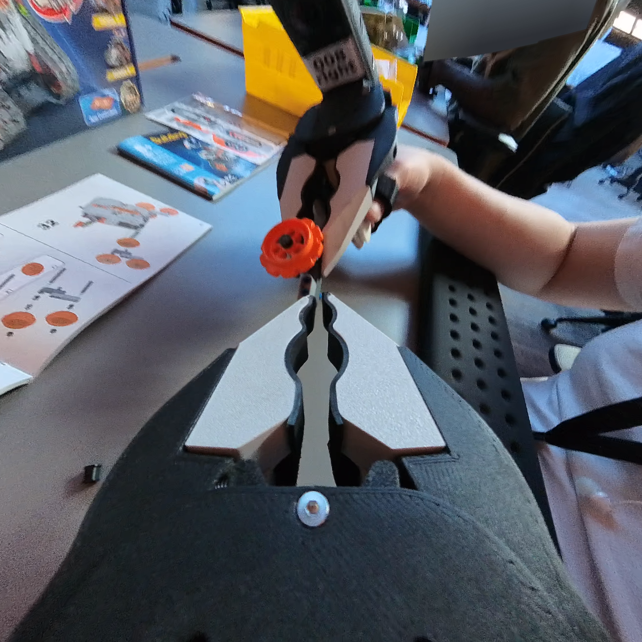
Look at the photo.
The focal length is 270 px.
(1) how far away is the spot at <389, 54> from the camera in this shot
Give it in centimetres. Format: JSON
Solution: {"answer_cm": 53.7}
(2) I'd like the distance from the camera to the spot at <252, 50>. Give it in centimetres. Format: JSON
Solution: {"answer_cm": 44.6}
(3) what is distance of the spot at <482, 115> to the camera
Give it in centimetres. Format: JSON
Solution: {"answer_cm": 80.1}
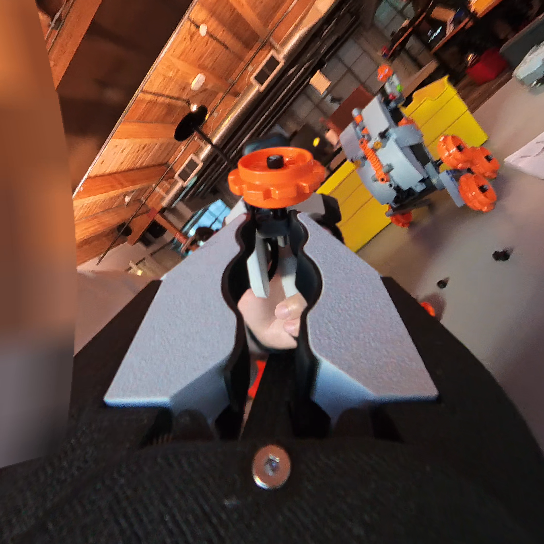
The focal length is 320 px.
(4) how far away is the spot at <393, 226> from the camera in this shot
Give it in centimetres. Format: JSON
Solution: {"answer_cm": 47.1}
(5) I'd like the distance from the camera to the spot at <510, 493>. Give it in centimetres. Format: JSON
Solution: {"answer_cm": 5.4}
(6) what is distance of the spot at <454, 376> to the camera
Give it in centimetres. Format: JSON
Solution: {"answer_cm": 6.9}
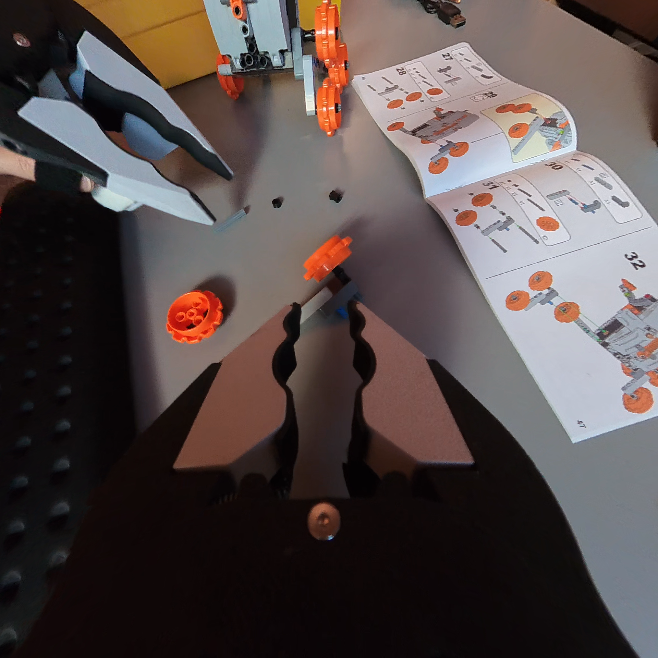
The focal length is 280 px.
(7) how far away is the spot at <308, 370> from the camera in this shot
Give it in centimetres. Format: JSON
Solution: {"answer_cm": 17.7}
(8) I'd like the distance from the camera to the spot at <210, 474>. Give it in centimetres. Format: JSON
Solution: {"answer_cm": 6.2}
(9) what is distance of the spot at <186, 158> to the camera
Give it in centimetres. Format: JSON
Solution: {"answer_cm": 27.3}
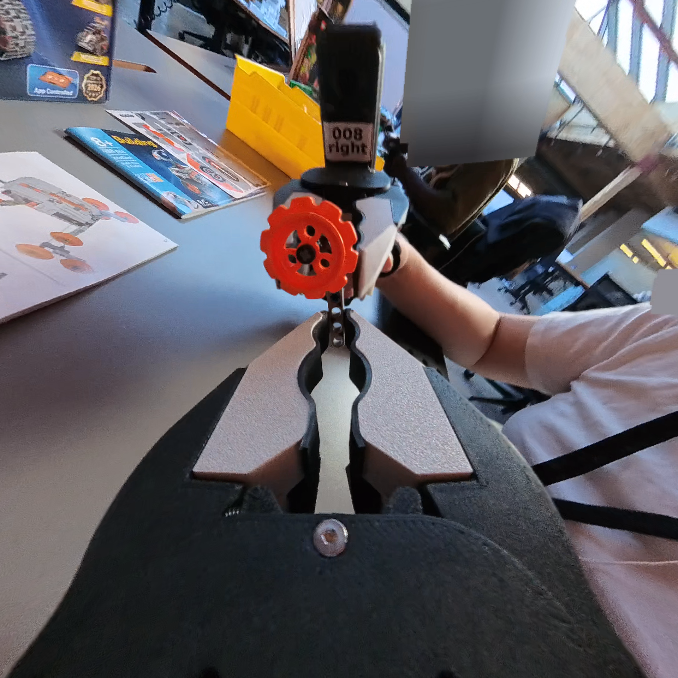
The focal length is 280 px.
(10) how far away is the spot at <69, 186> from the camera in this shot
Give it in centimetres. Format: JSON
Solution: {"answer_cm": 23.0}
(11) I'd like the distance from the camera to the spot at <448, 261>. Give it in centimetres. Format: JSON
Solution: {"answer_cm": 120.3}
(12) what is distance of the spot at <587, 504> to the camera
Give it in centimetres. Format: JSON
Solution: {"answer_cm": 21.2}
